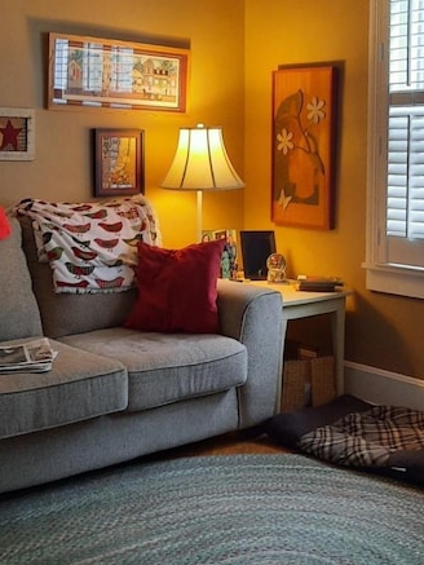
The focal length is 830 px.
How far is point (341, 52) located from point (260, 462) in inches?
77.0

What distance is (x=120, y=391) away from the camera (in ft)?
9.63

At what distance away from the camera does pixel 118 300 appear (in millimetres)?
3632

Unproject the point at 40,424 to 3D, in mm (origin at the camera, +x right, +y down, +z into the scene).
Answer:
(-554, 458, 2749)

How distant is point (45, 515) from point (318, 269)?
1923 millimetres

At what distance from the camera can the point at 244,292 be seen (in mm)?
3467

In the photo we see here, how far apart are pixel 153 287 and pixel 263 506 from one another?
1082 millimetres

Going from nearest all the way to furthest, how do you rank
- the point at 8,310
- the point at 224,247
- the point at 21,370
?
the point at 21,370
the point at 8,310
the point at 224,247

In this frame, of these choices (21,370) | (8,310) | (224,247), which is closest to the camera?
(21,370)

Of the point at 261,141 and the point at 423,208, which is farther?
the point at 261,141

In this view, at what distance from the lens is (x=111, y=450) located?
3.06m

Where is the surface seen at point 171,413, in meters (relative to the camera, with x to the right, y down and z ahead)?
(-0.15, 0.49, 3.21)

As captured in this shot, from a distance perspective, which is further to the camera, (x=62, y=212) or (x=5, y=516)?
(x=62, y=212)

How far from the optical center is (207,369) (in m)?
3.21

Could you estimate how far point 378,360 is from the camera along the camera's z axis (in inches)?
155

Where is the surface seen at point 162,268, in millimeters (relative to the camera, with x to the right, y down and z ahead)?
(-212, -63, 3567)

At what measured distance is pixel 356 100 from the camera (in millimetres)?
3853

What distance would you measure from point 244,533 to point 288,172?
82.3 inches

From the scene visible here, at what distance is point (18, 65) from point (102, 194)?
720 mm

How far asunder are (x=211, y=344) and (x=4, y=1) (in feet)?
5.76

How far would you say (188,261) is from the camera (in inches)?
139

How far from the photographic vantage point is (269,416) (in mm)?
3583
